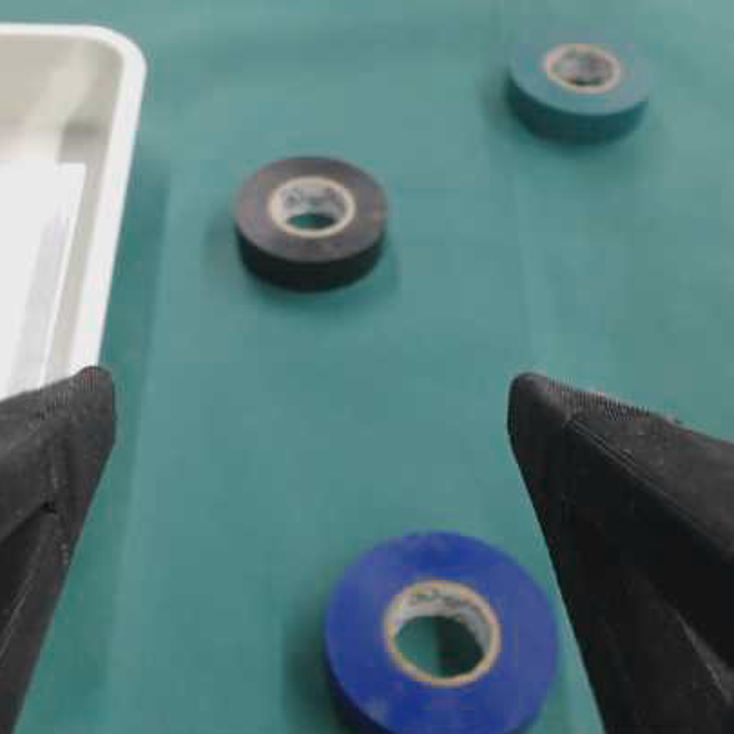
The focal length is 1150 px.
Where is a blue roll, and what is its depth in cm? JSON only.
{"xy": [446, 575], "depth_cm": 38.3}
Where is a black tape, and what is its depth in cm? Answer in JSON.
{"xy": [309, 212], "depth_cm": 51.8}
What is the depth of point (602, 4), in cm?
63.7
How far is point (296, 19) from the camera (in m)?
0.62
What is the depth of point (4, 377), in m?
0.45
